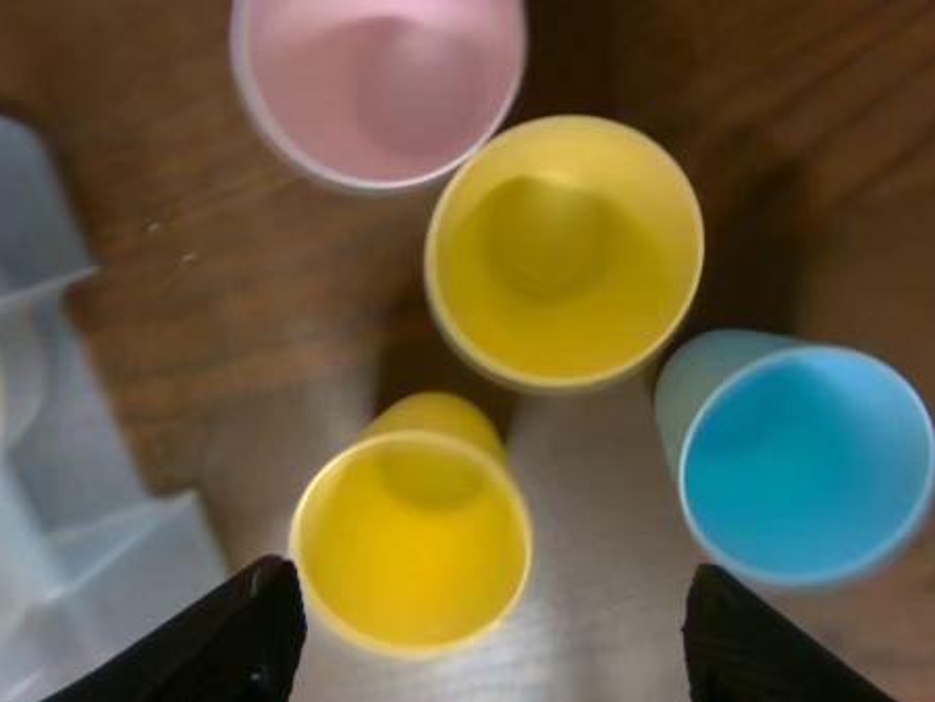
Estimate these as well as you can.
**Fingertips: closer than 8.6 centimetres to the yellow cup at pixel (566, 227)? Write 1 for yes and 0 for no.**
0

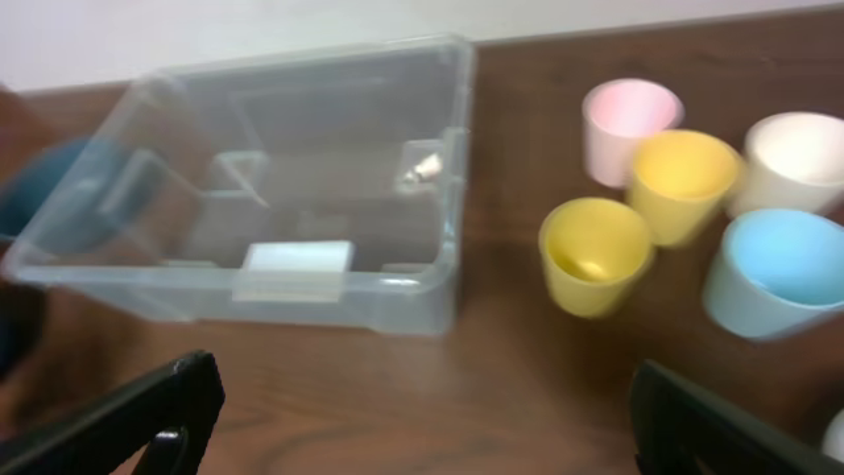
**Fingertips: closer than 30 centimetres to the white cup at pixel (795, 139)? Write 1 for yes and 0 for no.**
0

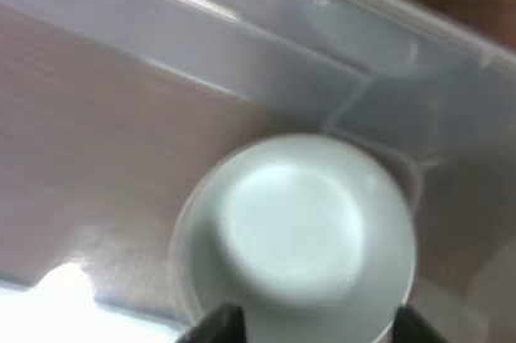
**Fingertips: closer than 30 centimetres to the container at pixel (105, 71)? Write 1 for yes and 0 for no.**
1

